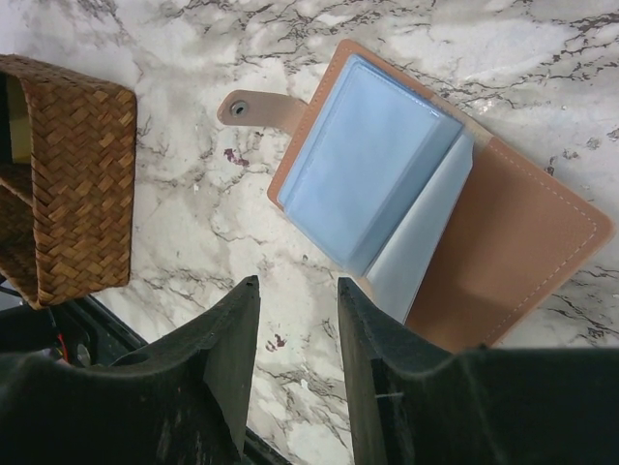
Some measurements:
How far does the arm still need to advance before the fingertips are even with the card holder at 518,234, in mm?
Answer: 23 mm.
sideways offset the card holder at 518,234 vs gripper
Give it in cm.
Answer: Right: 9.5 cm.
